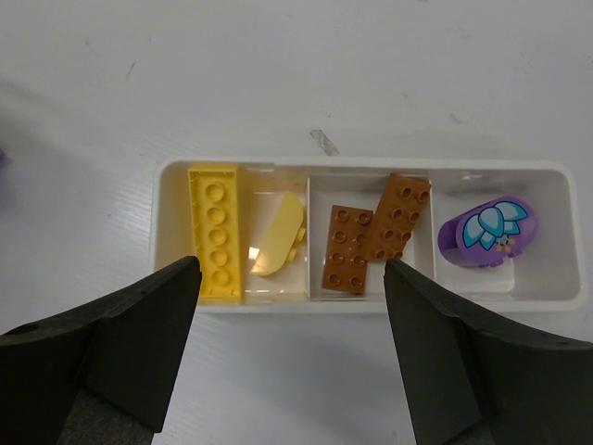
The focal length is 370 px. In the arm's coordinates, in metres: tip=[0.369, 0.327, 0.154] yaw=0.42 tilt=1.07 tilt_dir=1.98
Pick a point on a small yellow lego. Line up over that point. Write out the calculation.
Small yellow lego: pixel (284, 234)
Where the gripper would land: (294, 279)
Error right in the picture: about -0.007 m
Error up in the picture: about 0.028 m
Picture right, in the arm's axes = (cos(yaw), sin(yaw)) = (cos(0.42), sin(0.42)) = (0.913, 0.408)
Picture up, in the arm's axes = (-sin(yaw), cos(yaw)) = (-0.408, 0.913)
Move = error right * picture right + error up * picture up = -0.007 * (0.913, 0.408) + 0.028 * (-0.408, 0.913) = (-0.018, 0.023) m
New position = tip + move = (0.369, 0.327) + (-0.018, 0.023) = (0.351, 0.350) m
Distance to move = sqrt((-0.018)^2 + 0.023^2) = 0.029 m
Lined up already (within 0.02 m)? 0.029 >= 0.02, so no
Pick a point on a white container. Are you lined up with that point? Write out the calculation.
White container: pixel (544, 278)
Where the gripper would land: (294, 279)
Error right in the picture: about 0.177 m
Error up in the picture: about 0.000 m
Picture right, in the arm's axes = (cos(yaw), sin(yaw)) = (cos(0.42), sin(0.42)) = (0.913, 0.408)
Picture up, in the arm's axes = (-sin(yaw), cos(yaw)) = (-0.408, 0.913)
Move = error right * picture right + error up * picture up = 0.177 * (0.913, 0.408) + 0.000 * (-0.408, 0.913) = (0.162, 0.072) m
New position = tip + move = (0.369, 0.327) + (0.162, 0.072) = (0.531, 0.399) m
Distance to move = sqrt(0.162^2 + 0.072^2) = 0.177 m
Lined up (within 0.02 m)? 0.177 >= 0.02, so no
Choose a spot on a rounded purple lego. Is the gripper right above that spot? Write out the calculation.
Rounded purple lego: pixel (493, 232)
Where the gripper would land: (294, 279)
Error right in the picture: about 0.140 m
Error up in the picture: about 0.033 m
Picture right, in the arm's axes = (cos(yaw), sin(yaw)) = (cos(0.42), sin(0.42)) = (0.913, 0.408)
Picture up, in the arm's axes = (-sin(yaw), cos(yaw)) = (-0.408, 0.913)
Move = error right * picture right + error up * picture up = 0.140 * (0.913, 0.408) + 0.033 * (-0.408, 0.913) = (0.114, 0.087) m
New position = tip + move = (0.369, 0.327) + (0.114, 0.087) = (0.483, 0.414) m
Distance to move = sqrt(0.114^2 + 0.087^2) = 0.143 m
Lined up (within 0.02 m)? 0.143 >= 0.02, so no
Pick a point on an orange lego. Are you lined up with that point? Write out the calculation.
Orange lego: pixel (404, 197)
Where the gripper would land: (294, 279)
Error right in the picture: about 0.073 m
Error up in the picture: about 0.053 m
Picture right, in the arm's axes = (cos(yaw), sin(yaw)) = (cos(0.42), sin(0.42)) = (0.913, 0.408)
Picture up, in the arm's axes = (-sin(yaw), cos(yaw)) = (-0.408, 0.913)
Move = error right * picture right + error up * picture up = 0.073 * (0.913, 0.408) + 0.053 * (-0.408, 0.913) = (0.045, 0.078) m
New position = tip + move = (0.369, 0.327) + (0.045, 0.078) = (0.414, 0.405) m
Distance to move = sqrt(0.045^2 + 0.078^2) = 0.090 m
Lined up (within 0.02 m)? 0.090 >= 0.02, so no
